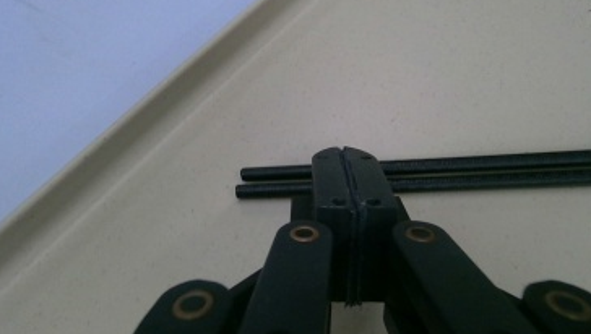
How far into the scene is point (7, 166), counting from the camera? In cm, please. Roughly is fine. 13 centimetres
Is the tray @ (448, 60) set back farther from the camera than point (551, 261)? yes
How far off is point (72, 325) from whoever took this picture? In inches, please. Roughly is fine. 4 inches
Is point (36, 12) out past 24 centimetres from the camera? no
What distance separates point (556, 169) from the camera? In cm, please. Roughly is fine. 11 centimetres
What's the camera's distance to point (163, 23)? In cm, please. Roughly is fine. 15 centimetres
